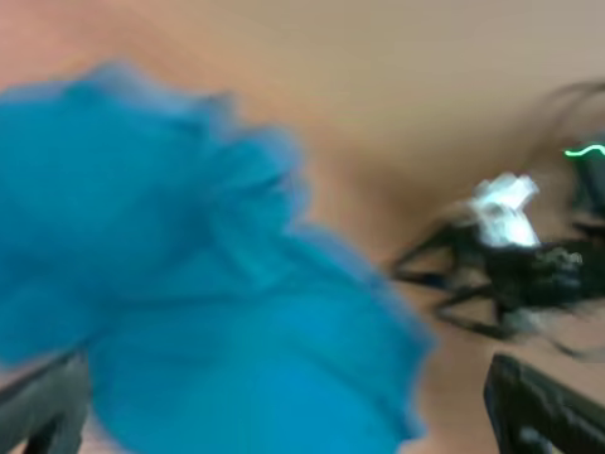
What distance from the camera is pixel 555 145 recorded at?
92.3 cm

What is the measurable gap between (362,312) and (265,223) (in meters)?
0.224

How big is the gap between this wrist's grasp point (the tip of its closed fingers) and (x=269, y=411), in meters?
0.394

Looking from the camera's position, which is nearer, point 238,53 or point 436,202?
point 238,53

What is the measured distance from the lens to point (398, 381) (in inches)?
26.00

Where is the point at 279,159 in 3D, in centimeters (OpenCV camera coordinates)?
(-3.9, -11.0, 67.1)

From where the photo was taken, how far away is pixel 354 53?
67.0 cm

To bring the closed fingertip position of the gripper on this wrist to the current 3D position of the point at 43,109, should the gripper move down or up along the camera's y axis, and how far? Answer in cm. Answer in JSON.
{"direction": "up", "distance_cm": 15.2}

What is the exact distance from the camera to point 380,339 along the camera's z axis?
0.668 meters

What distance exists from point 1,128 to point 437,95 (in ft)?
2.239

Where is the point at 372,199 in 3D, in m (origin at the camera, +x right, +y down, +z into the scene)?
(0.146, -0.057, 0.868)

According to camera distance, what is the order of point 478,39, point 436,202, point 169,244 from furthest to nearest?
point 436,202, point 478,39, point 169,244

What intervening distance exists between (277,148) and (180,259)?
307 mm

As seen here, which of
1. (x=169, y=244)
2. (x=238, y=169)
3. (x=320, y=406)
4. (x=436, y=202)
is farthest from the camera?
(x=436, y=202)

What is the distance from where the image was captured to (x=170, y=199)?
1.540 feet

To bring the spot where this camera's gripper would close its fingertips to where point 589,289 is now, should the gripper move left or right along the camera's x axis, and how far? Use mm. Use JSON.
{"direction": "right", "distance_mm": 217}

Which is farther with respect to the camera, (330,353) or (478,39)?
(478,39)

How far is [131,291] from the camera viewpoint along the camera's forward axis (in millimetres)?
388

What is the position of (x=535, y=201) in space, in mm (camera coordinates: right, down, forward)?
(553, -62, 985)

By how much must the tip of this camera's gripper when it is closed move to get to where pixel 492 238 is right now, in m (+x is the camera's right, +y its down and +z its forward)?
(0.160, -0.024, 0.246)

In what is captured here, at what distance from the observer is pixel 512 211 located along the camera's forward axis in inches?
14.82

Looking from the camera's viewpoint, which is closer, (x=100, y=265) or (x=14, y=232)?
(x=14, y=232)

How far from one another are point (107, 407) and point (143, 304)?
96mm

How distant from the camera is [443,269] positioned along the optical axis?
0.345 metres

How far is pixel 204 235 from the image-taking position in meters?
0.486

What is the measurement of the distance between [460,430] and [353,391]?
0.995 feet

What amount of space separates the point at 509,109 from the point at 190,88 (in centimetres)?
61.5
